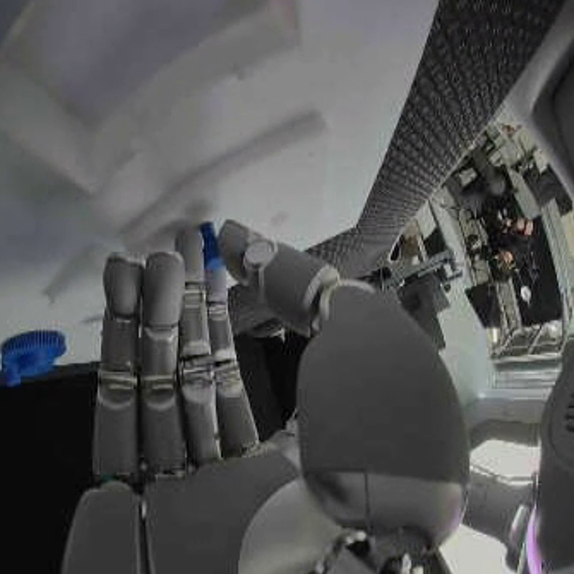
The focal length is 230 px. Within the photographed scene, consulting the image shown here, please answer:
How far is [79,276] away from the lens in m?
0.099

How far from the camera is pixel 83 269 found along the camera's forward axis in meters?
0.098

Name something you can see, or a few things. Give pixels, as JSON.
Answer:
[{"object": "gear", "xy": [33, 355]}]

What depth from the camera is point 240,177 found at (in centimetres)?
10.4

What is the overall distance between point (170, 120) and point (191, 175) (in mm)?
29

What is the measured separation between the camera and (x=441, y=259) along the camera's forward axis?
1151mm

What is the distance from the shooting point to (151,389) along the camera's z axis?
2.99 inches

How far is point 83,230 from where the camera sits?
8.1 centimetres

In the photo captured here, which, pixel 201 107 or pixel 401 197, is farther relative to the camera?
pixel 401 197

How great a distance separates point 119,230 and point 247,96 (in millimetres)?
81

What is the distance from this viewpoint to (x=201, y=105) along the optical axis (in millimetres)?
68

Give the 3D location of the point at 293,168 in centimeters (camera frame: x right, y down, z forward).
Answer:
(0.4, -5.0, 11.8)

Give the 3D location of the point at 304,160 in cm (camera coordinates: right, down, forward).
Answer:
(1.0, -5.3, 11.5)

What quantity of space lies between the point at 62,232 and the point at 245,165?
0.090m

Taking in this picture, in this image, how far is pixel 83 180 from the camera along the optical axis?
6.3 centimetres

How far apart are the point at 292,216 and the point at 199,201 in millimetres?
78

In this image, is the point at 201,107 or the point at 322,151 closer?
the point at 201,107

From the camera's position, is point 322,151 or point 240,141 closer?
point 240,141
